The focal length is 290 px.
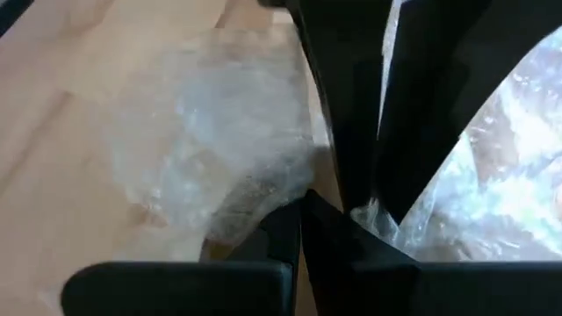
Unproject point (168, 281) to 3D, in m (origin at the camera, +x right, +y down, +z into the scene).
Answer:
(-0.014, 0.015, 0.034)

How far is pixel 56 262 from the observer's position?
0.14 meters

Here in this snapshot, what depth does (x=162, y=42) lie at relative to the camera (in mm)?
180

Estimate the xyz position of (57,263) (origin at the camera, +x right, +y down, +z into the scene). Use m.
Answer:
(-0.108, 0.050, 0.135)

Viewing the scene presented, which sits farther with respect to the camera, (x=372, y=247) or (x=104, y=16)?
(x=104, y=16)

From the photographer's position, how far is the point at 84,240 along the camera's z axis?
140 mm

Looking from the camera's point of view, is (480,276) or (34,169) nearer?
(480,276)

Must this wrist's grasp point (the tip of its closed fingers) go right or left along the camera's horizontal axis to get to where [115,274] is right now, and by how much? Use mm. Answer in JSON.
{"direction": "left", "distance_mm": 31}

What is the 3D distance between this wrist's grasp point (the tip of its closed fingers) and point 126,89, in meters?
0.13

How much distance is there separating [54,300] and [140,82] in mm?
121

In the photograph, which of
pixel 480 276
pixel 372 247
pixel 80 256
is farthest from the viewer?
pixel 80 256

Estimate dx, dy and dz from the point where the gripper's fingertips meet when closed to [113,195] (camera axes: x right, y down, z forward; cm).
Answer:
(-9.8, 0.0, 3.8)

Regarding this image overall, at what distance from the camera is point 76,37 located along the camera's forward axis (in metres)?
0.17

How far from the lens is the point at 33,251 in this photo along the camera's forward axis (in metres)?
0.14

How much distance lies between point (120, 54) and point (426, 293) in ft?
0.65

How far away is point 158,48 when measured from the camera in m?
0.18

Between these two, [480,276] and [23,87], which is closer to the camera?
[480,276]

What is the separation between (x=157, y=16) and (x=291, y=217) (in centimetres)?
17.0

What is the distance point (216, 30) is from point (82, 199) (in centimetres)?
12.8

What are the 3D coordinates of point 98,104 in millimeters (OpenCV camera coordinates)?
(-106, -31, 164)

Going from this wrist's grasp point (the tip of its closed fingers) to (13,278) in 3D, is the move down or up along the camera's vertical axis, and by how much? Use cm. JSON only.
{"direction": "down", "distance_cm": 3.7}

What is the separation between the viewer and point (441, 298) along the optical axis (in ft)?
0.12

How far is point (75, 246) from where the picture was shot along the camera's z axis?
139 mm

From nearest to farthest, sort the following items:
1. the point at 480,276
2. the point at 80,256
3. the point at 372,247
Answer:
the point at 480,276
the point at 372,247
the point at 80,256

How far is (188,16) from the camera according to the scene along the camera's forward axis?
0.606 feet

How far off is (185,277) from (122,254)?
0.13 metres
